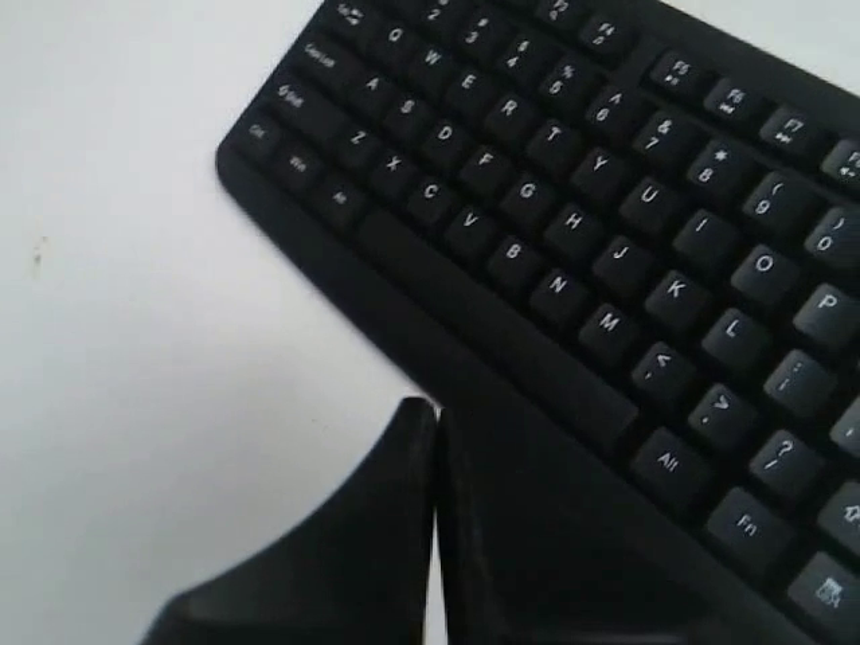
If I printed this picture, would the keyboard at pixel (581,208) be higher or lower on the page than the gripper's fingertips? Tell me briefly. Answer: The keyboard at pixel (581,208) is higher in the picture.
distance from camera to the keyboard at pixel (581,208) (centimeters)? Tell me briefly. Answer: Estimated at 21.1 cm.
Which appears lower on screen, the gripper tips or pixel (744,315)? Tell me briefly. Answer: The gripper tips are lower in the 2D image.
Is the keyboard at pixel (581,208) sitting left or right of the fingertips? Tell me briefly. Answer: I'm going with right.
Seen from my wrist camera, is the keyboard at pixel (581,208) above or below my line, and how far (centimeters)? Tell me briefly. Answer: 2.6 cm up.
